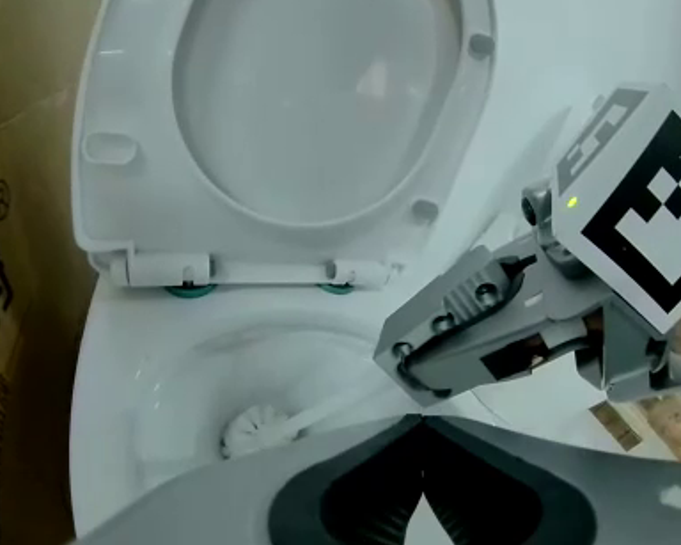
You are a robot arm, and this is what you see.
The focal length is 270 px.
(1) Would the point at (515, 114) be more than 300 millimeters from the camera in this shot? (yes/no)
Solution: yes
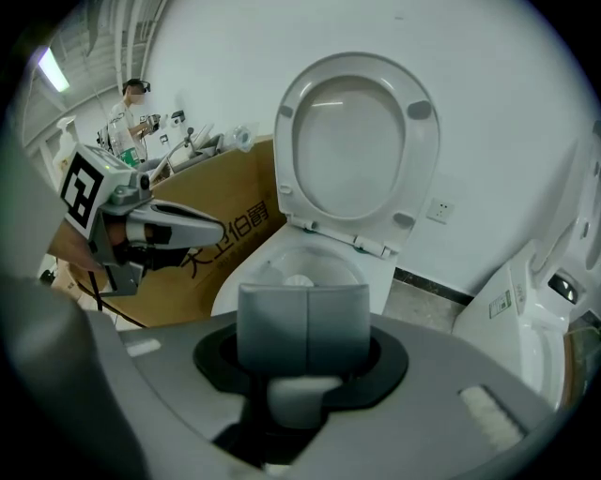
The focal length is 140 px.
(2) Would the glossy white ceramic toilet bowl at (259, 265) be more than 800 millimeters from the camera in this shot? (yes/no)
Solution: no
